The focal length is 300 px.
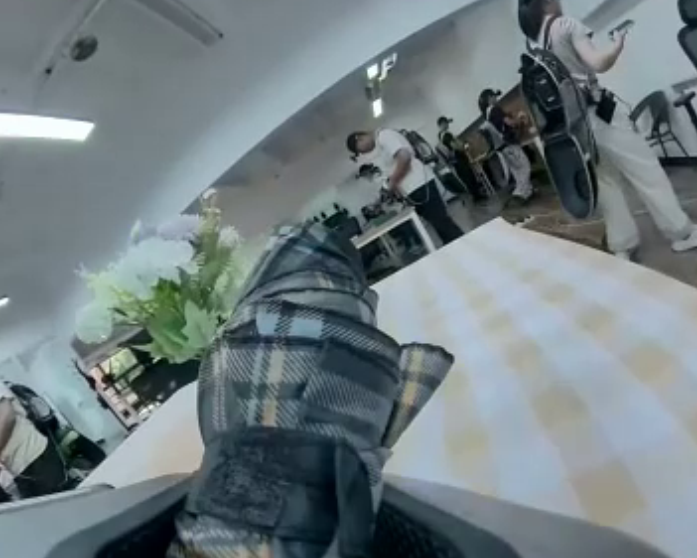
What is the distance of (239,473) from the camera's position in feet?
0.219

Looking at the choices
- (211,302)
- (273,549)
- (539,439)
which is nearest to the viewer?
(273,549)

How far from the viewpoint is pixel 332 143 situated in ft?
14.930

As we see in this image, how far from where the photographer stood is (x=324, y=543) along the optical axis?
6.2 centimetres

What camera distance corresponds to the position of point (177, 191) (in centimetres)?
316.0

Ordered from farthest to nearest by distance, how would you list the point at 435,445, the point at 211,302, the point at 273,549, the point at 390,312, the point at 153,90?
the point at 153,90 > the point at 390,312 > the point at 211,302 > the point at 435,445 > the point at 273,549

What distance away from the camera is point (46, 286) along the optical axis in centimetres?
345.5

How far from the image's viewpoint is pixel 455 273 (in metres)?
0.560

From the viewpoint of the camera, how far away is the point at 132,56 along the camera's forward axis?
7.162ft

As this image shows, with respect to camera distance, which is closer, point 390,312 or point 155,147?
point 390,312

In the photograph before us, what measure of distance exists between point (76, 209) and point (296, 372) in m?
4.868

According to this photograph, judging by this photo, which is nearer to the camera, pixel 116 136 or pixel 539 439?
pixel 539 439

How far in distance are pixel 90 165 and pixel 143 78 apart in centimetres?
134.9

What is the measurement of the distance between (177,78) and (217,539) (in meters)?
4.037

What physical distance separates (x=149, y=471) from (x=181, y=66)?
3.913 metres

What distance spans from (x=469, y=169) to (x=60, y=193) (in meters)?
5.756

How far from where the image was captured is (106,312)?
0.231 metres

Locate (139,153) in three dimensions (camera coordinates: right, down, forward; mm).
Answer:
(-2418, -1615, 2994)

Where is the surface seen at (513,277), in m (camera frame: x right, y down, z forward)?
(0.229, -0.007, 0.411)

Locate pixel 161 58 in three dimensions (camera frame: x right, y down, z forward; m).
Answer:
(-1.820, -2.451, 2.491)

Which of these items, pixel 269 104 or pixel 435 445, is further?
pixel 269 104

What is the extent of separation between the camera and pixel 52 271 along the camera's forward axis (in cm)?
337.2

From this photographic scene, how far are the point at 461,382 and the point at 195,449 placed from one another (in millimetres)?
437
